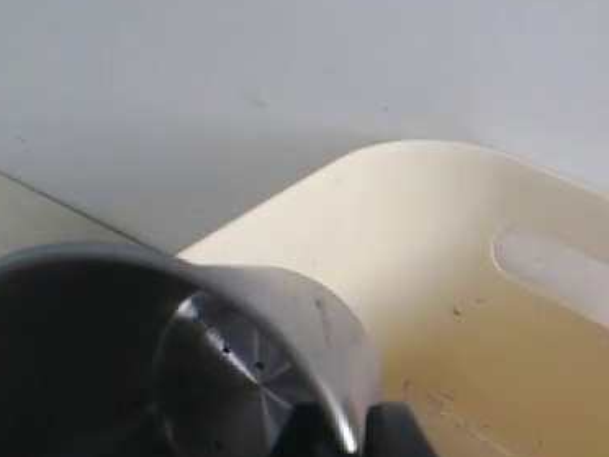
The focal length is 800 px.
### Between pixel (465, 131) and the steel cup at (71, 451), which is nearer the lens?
The steel cup at (71, 451).

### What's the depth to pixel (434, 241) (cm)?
33.0 cm.

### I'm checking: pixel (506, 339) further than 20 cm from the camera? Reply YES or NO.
YES.

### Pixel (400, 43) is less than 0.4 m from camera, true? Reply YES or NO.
YES.

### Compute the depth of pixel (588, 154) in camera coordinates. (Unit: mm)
286 mm.

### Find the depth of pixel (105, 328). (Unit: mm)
153 mm.

